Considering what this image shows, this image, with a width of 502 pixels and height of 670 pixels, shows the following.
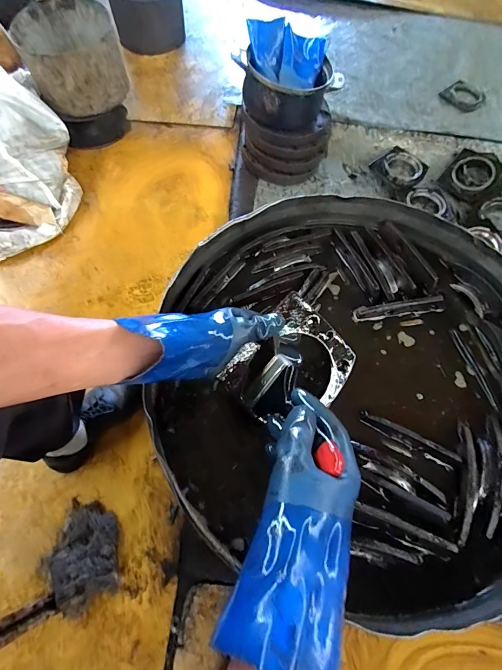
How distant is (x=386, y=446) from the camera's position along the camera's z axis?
1.629 feet

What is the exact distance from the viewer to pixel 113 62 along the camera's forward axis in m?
1.05

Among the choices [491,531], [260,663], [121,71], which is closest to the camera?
[260,663]

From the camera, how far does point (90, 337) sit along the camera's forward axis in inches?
14.25

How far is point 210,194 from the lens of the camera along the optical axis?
3.780ft

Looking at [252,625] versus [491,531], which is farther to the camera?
[491,531]

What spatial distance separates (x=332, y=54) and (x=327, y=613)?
1791mm

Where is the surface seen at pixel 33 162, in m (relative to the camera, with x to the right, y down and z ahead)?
(-0.605, -0.480, 1.018)

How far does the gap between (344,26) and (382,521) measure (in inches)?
75.59

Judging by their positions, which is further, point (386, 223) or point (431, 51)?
point (431, 51)

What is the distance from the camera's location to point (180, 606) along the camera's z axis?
70.7cm

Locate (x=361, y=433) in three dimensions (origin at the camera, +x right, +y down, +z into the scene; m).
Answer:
(0.152, 0.136, 0.505)

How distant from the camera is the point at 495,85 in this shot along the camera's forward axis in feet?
4.54

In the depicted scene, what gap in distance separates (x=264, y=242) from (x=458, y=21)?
1758 millimetres

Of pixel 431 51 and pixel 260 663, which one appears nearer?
pixel 260 663

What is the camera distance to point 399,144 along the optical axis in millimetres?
1192

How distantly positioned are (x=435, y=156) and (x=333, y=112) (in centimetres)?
38.2

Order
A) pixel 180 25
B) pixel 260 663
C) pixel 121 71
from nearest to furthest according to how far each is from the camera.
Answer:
pixel 260 663, pixel 121 71, pixel 180 25

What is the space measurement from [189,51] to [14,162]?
0.90 metres

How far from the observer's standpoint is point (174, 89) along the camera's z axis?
1.35 metres

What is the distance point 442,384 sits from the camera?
1.750 feet

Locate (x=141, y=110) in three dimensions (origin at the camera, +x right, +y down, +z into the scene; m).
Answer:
(-0.397, -0.815, 1.330)

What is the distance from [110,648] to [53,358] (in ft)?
2.11
